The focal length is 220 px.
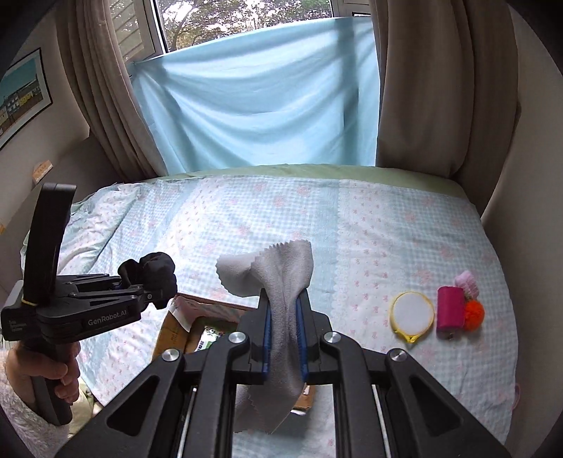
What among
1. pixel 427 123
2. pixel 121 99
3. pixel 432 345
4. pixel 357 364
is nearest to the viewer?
pixel 357 364

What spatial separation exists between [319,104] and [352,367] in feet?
3.302

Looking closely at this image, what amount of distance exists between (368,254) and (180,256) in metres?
0.556

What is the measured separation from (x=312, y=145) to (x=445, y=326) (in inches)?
37.30

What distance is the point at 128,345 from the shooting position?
0.448 metres

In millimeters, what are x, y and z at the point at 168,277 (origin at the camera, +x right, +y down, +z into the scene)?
(-108, 34, 183)

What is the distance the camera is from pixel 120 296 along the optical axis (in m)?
0.127

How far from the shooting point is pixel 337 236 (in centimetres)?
58.2

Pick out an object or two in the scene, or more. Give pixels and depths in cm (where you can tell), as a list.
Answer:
- box (172, 331): 39.9 cm
- orange pompom (473, 313)
- black cloth (155, 271): 17.2 cm
- magenta roll (449, 308): 35.0 cm
- checked bedcover (246, 218): 68.8 cm

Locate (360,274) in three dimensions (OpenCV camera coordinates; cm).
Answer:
(19.1, 8.0, 50.0)

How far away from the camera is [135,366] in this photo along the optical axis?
40.7cm

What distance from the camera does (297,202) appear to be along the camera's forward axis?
2.274 feet

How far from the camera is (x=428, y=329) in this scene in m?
0.373

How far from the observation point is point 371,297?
0.459 metres

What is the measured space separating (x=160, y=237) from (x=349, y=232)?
0.651 m

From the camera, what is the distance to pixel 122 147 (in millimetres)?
922

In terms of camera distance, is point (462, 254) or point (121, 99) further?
point (121, 99)

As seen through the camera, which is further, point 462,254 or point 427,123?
point 427,123
